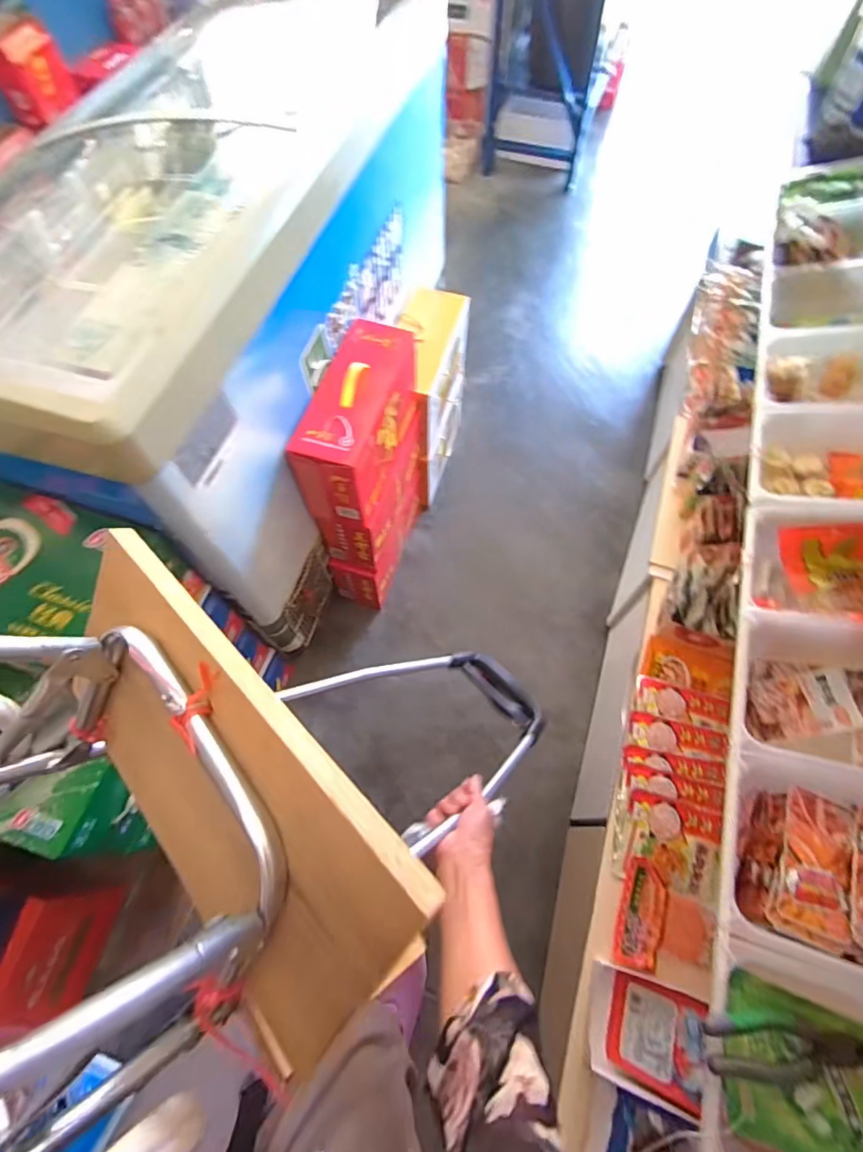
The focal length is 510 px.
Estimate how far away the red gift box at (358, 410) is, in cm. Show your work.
Opposite edges: (396, 326), (314, 520)
Actual size ≈ 42.0 cm
Apparent size = √((396 - 314)² + (520 - 326)²) = 211 px
Depth = focal length × actual size / apparent size = 510 × 42.0 / 211 = 101.5 cm
